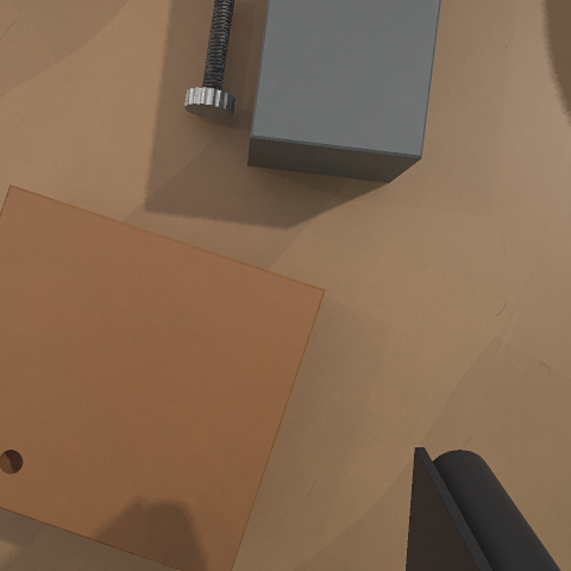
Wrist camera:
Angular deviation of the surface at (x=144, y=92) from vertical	90°
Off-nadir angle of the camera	5°
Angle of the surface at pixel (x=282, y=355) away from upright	90°
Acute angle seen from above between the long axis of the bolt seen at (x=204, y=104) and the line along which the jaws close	81°
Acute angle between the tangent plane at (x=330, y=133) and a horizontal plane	0°
